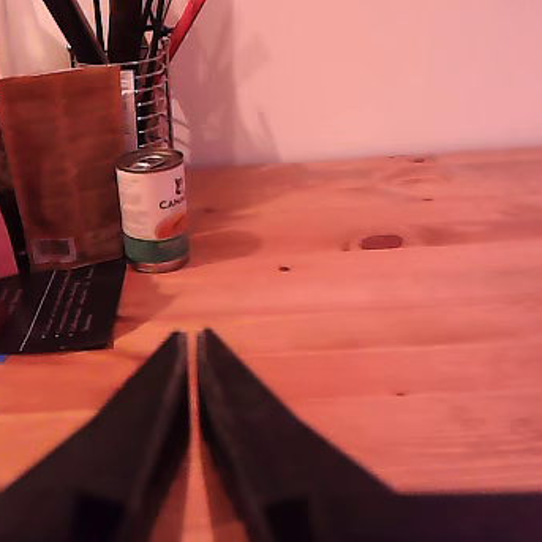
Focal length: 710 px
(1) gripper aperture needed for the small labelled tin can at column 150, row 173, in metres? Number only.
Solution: 0.050
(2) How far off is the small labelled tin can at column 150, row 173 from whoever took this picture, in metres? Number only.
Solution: 0.525
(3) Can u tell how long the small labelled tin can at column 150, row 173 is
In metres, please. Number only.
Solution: 0.095
